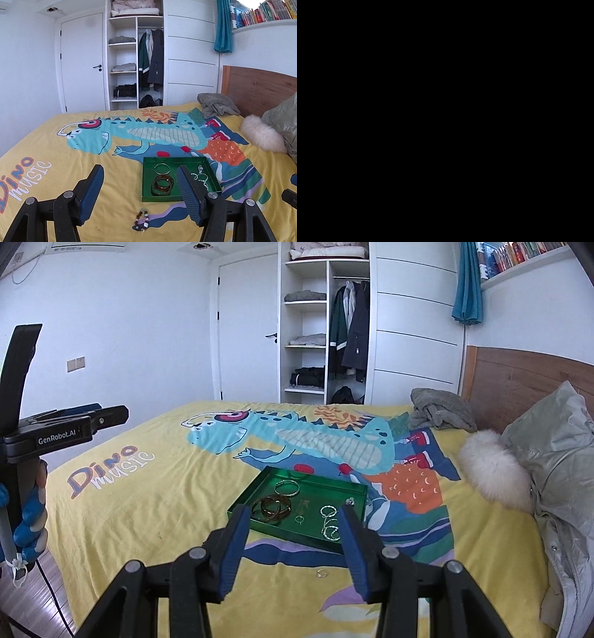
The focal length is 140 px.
Which one is deeper in the image, point (98, 121) or the white door seen at (83, 66)? Tell me briefly.
Answer:
The white door seen at (83, 66) is more distant.
What depth does the camera see the open white wardrobe seen at (137, 61) at? Round it. Tell me briefly.
Answer:
I'd say 1.6 meters.
Depth to point (211, 91), please. Round it. Tell me briefly.
Answer:
Close to 1.7 meters.
How far from the camera would you say point (58, 132) is? Round it. Tell me briefly.
Answer:
Roughly 0.9 meters from the viewpoint.
How far from the camera would you say point (107, 87) is? Round it. Tell me briefly.
Answer:
Depth: 1.7 meters.
